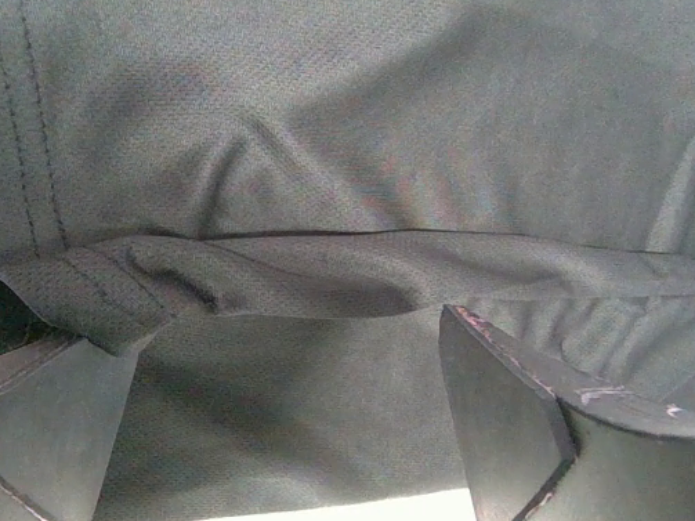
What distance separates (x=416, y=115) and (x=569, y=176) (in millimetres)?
81

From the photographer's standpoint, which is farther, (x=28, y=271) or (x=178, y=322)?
(x=178, y=322)

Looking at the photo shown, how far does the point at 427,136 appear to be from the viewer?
0.183 m

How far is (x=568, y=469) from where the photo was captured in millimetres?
78

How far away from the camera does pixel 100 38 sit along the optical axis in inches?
4.85

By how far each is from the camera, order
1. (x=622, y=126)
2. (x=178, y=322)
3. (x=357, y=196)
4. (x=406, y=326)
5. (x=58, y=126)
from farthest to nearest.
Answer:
(x=622, y=126)
(x=406, y=326)
(x=357, y=196)
(x=178, y=322)
(x=58, y=126)

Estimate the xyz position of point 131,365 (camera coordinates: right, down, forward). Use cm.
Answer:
(-5.9, 2.9, 14.5)

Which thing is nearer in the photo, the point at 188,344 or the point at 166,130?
the point at 166,130

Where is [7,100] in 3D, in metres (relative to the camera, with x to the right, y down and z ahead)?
(-0.077, -0.036, 0.116)

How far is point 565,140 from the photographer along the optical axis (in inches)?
8.55

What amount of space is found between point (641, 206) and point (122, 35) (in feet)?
0.740

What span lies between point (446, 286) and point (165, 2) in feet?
0.421

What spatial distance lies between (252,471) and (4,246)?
0.358 ft

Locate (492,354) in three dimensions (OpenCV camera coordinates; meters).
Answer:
(0.028, 0.018, 0.108)

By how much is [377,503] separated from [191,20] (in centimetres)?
19.0

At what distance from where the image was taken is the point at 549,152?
8.43 inches

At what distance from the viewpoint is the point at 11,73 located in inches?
4.52

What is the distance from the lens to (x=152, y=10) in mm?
128

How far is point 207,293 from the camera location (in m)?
0.151

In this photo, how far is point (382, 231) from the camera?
0.186 m

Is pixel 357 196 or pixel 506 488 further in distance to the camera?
pixel 357 196

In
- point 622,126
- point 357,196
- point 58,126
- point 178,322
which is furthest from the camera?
point 622,126

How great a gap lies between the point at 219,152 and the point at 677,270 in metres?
0.236
